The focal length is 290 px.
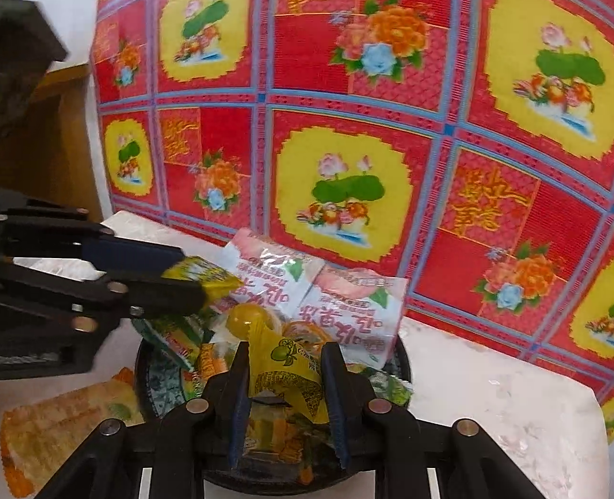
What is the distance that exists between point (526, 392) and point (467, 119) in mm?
209

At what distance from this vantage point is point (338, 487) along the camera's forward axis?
0.383ft

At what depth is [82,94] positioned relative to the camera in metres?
0.301

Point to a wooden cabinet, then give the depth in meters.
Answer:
[65, 141], 0.320 meters

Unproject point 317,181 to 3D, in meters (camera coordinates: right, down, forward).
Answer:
(0.009, -0.056, 0.236)

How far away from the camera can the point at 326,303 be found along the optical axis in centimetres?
18.6

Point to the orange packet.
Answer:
(56, 427)

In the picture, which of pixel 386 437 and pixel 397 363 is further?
pixel 397 363

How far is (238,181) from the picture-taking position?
270 mm

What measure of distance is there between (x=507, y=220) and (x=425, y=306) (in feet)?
0.345

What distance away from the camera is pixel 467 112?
6.27 inches

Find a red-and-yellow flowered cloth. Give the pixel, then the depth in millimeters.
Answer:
(385, 146), 198 millimeters

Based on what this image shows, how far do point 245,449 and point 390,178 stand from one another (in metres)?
0.196

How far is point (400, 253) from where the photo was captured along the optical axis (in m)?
0.231

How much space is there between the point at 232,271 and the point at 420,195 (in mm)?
146

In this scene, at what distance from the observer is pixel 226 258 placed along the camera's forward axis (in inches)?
8.00

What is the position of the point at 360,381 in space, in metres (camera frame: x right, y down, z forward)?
(0.018, 0.043, 0.089)

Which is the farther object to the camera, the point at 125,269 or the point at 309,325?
the point at 309,325

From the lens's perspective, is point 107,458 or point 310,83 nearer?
point 107,458

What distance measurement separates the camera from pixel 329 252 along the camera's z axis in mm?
263
